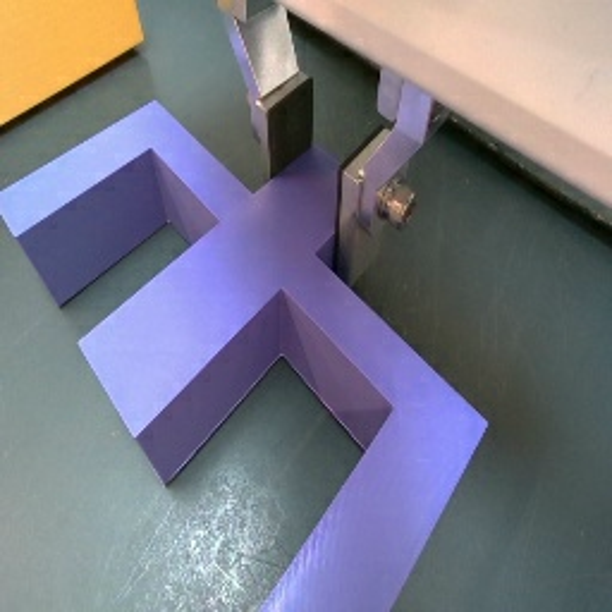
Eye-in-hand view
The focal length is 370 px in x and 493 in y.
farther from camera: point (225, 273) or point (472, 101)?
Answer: Point (225, 273)
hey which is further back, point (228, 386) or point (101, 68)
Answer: Point (101, 68)
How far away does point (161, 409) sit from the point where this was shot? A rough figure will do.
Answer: ~10 centimetres
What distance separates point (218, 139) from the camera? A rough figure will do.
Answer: ~19 centimetres
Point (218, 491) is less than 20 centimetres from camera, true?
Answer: Yes
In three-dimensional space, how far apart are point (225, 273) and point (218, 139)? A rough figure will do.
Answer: ~9 centimetres
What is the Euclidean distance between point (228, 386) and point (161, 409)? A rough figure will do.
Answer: ~3 centimetres
